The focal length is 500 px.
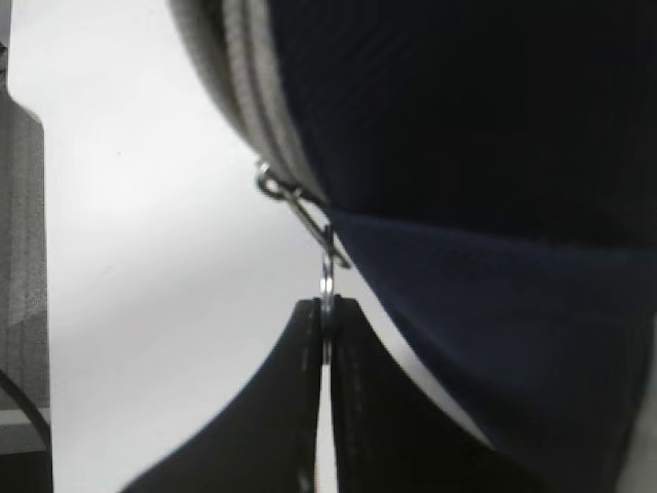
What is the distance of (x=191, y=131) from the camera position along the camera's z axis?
25.9 centimetres

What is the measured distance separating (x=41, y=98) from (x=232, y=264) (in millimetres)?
197

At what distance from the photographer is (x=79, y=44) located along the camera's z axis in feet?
1.102

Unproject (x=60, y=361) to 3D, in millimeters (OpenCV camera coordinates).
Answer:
(-110, 54, 206)

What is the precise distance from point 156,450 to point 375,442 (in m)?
0.138

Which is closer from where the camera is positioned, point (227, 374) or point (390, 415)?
point (390, 415)

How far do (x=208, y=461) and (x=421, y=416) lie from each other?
0.030m

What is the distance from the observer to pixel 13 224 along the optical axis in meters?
1.466

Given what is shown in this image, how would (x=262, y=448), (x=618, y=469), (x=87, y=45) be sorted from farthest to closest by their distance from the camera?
(x=87, y=45)
(x=618, y=469)
(x=262, y=448)

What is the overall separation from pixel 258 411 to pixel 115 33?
0.326 meters

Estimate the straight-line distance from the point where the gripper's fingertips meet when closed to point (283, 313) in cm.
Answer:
7.2

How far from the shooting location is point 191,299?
205 mm

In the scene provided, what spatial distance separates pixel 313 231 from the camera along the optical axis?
0.206 metres

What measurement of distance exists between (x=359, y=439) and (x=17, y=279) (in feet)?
5.020

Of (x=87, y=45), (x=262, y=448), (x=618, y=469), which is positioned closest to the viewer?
(x=262, y=448)

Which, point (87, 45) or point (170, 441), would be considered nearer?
point (170, 441)

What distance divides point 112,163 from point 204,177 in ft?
0.193

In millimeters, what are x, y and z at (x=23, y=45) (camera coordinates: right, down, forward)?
(-215, -127, 355)

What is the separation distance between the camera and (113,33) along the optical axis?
0.332m

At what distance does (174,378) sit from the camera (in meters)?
0.188

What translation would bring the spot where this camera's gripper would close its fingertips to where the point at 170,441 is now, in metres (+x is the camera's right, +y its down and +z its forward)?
(-0.054, 0.049, 0.055)

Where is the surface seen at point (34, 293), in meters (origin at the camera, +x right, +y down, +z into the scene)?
(-0.762, 0.168, 1.304)

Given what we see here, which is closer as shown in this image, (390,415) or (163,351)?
(390,415)

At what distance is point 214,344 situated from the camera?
191mm

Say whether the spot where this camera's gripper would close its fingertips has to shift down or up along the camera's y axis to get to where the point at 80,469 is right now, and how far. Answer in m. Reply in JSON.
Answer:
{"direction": "down", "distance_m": 0.060}

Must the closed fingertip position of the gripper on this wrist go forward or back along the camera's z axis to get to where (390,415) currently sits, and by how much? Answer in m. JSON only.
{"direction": "back", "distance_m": 0.049}

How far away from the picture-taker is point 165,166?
250 millimetres
